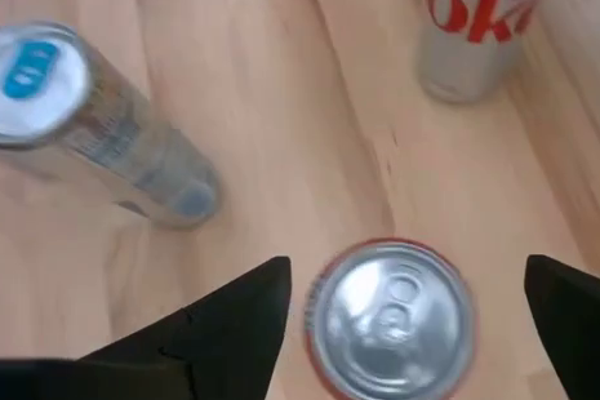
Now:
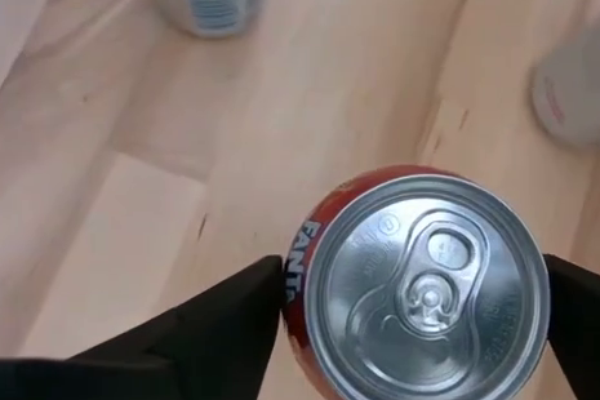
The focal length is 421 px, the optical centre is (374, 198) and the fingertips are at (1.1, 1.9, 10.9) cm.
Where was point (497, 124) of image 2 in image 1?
[419, 124]
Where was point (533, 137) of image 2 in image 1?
[451, 112]
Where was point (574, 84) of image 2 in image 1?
[440, 65]
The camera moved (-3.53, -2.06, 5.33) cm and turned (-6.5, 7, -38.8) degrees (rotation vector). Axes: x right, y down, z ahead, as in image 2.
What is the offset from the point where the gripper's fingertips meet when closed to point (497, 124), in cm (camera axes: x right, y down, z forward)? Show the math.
In image 1: (419, 124)
Lens distortion: small
Corrected for the turn = (419, 124) rotated by (6.5, -7, 38.8) degrees = (424, 107)
Parallax in x = 424 - 497 = -73 px
Pixels from centre = 424 - 374 = 50 px
Depth = (focal length × move right - pixels from centre × move ahead) / parallax = (421 × (-3.53) - 50 × 5.33) / (-73) = (-1486.13 - 266.5) / (-73) = -1752.63 / (-73) = 24.0 cm
Right of the camera = (x - centre x) × depth / focal length = (497 - 374) × 24.0 / 421 = 7.0 cm
Down from the camera = (y - centre y) × depth / focal length = (124 - 198) × 24.0 / 421 = -4.2 cm
From the fingertips = (right, down, depth) - fingertips = (7.0, -4.2, 24.0) - (1.1, 1.9, 10.9) = (5.9, -6.1, 13.1) cm
Between the fingers? no
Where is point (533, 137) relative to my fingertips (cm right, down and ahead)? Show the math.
In image 1: (451, 112)
Lens distortion: small
Corrected for the turn = (451, 112) rotated by (6.5, -7, 38.8) degrees = (456, 118)
Parallax in x = 456 - 533 = -77 px
Pixels from centre = 456 - 374 = 82 px
Depth = (focal length × move right - pixels from centre × move ahead) / parallax = (421 × (-3.53) - 82 × 5.33) / (-77) = (-1486.13 - 437.06) / (-77) = -1923.19 / (-77) = 25.0 cm
Right of the camera = (x - centre x) × depth / focal length = (533 - 374) × 25.0 / 421 = 9.4 cm
Down from the camera = (y - centre y) × depth / focal length = (137 - 198) × 25.0 / 421 = -3.6 cm
From the fingertips = (right, down, depth) - fingertips = (9.4, -3.6, 25.0) - (1.1, 1.9, 10.9) = (8.3, -5.5, 14.1) cm
Between the fingers? no
